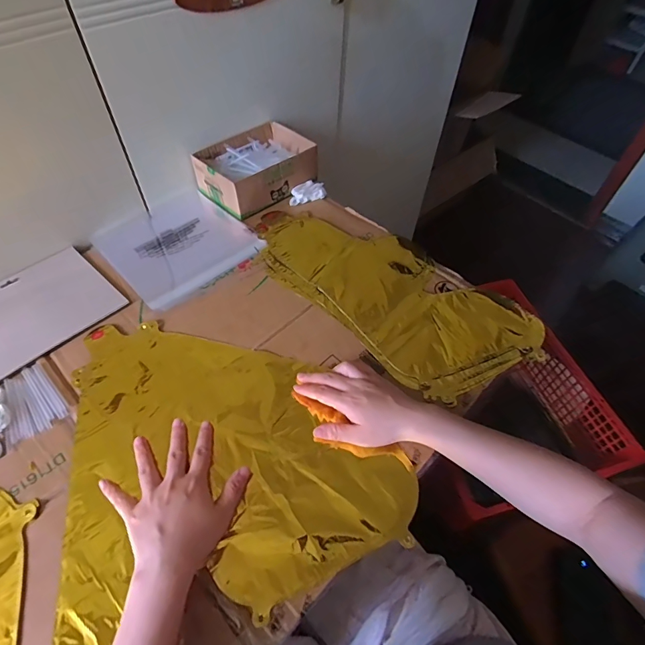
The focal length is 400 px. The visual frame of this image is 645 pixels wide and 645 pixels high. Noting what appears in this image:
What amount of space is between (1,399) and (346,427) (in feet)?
1.30

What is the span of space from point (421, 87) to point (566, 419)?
1046 millimetres

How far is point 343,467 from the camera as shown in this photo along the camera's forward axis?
0.45 metres

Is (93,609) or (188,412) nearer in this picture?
(93,609)

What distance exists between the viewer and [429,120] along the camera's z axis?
1.30 meters

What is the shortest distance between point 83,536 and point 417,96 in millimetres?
1395

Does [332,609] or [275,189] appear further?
[275,189]

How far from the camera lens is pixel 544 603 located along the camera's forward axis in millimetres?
681

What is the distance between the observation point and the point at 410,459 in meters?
0.46

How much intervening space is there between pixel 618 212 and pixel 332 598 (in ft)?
7.73

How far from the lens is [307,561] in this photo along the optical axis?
39.2 cm

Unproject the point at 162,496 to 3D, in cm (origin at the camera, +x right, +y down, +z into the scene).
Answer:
(-15.4, 16.7, 39.0)

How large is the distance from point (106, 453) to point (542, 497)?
46.0cm

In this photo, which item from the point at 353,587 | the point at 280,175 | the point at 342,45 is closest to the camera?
the point at 353,587

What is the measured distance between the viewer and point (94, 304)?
22.19 inches

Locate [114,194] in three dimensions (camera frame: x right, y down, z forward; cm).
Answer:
(-32.8, -20.2, 63.8)

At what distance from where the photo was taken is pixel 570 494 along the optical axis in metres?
0.40

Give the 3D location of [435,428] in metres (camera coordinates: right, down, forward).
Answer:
(0.121, 0.113, 0.432)

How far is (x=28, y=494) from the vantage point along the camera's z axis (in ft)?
1.36

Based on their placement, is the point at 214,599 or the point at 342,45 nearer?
the point at 214,599

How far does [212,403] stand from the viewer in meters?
0.48

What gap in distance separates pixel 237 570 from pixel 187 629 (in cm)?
5.9

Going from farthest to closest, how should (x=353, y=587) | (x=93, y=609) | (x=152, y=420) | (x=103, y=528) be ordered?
1. (x=353, y=587)
2. (x=152, y=420)
3. (x=103, y=528)
4. (x=93, y=609)
